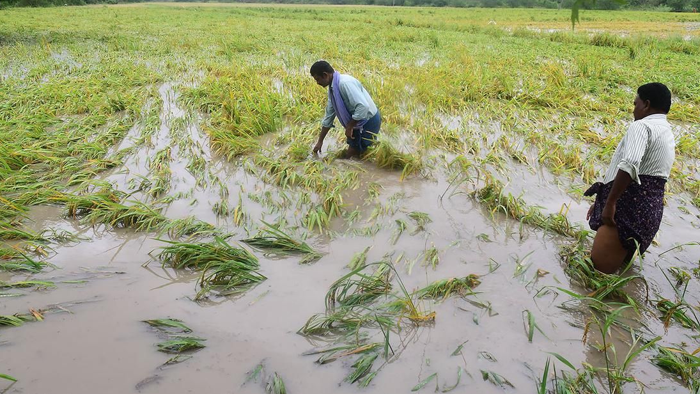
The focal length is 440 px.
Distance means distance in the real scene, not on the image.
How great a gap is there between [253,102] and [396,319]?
4369 mm

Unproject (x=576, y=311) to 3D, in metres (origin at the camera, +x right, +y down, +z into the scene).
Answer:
(1.31, 0.66, 2.47)

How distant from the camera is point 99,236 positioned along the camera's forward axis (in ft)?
10.6

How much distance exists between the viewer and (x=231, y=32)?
1582cm

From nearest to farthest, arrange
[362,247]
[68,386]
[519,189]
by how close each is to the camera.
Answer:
[68,386]
[362,247]
[519,189]

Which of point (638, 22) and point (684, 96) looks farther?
point (638, 22)

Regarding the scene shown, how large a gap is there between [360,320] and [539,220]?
6.09 feet

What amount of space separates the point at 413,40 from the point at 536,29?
7.96m

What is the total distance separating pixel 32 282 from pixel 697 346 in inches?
147

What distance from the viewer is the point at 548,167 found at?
4.50 metres

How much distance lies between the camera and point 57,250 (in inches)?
119

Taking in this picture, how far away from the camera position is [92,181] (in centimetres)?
390

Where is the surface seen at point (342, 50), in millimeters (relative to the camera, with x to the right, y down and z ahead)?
(-171, -3682, 10999)

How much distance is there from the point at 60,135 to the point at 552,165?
5.39 metres

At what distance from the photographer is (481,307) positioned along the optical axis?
99.3 inches

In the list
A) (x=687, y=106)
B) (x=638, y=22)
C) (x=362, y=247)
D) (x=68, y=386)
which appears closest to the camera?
(x=68, y=386)

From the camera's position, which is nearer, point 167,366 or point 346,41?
point 167,366

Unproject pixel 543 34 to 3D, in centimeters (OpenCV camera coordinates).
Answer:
(645, -539, 1438)

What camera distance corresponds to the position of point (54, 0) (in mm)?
41443

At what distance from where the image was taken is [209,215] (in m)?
3.59

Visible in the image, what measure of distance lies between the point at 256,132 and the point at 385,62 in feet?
16.7

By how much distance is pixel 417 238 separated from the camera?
10.7ft

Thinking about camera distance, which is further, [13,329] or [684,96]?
[684,96]
